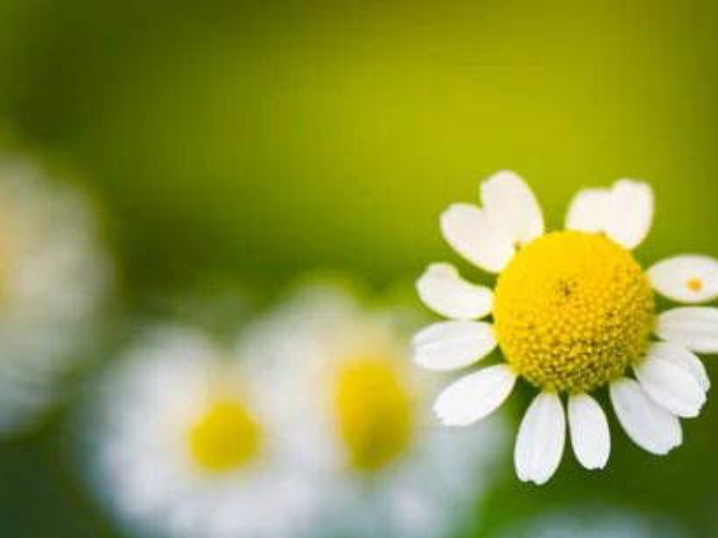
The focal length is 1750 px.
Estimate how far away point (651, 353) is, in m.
0.09
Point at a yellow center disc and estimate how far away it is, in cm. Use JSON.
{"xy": [572, 311], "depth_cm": 9.4}
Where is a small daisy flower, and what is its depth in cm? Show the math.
Position in the image: (570, 323)
Endpoints: (440, 263), (708, 383)
Apparent size = sqrt((708 - 440)**2 + (383 - 263)**2) = 294 px
True size ~ 1.6 cm
Distance = focal length * true size / apparent size = 1750 * 1.6 / 294 = 9.5 cm
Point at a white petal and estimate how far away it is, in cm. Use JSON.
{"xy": [540, 440], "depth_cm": 8.9}
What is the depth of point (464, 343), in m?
0.09
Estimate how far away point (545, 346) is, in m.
0.09
